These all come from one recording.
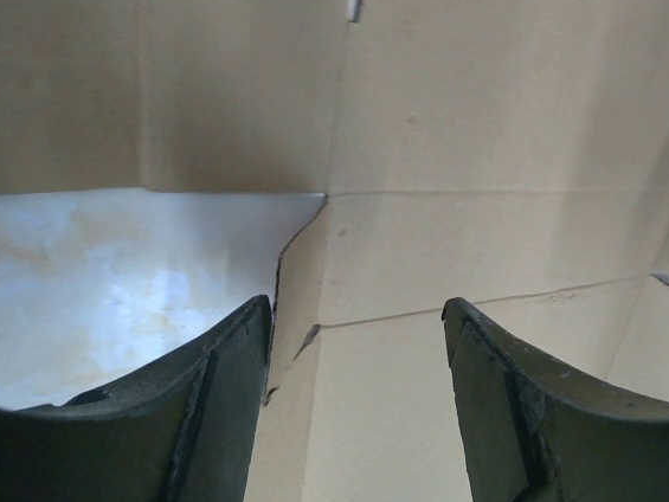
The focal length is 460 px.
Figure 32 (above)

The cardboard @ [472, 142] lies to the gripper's right.
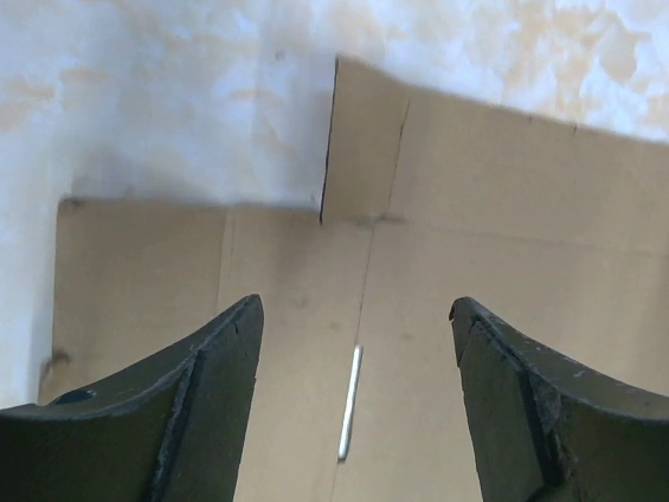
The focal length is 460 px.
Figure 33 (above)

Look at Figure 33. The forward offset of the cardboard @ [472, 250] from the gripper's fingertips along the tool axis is 65 mm.
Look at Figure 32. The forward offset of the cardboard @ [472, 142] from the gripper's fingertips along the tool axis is 84 mm.
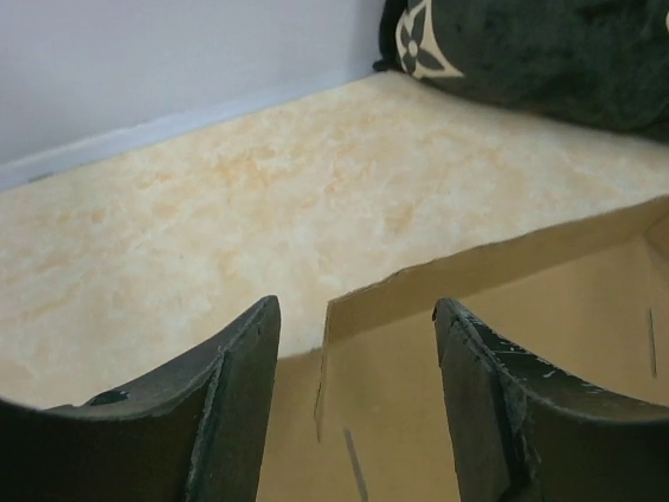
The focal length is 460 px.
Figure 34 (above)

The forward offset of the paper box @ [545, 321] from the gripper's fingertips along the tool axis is 95 mm.
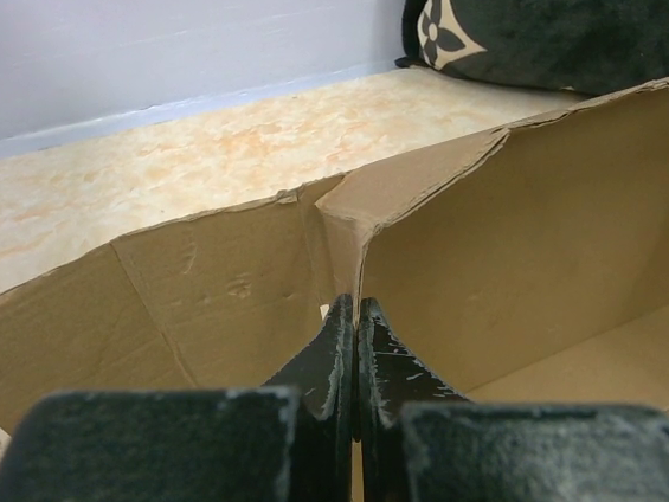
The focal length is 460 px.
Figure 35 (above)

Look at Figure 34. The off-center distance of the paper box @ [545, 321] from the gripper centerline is 132 mm to the right.
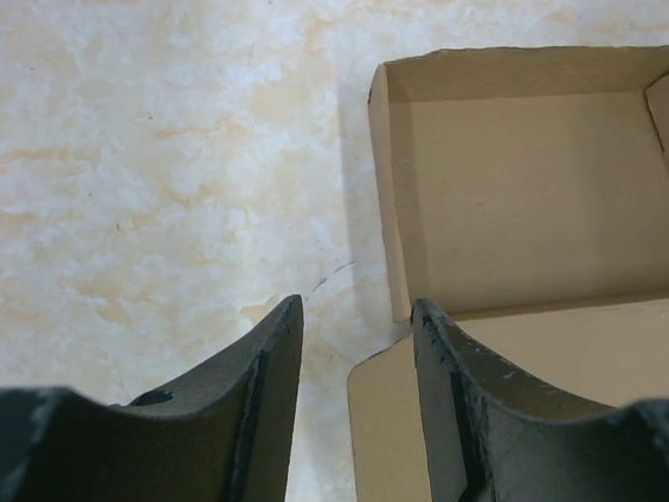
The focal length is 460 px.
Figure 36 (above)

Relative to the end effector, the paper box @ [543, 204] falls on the right.
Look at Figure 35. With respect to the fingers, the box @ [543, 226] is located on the right.
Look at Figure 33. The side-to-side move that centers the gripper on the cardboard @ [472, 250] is 54 mm to the right.
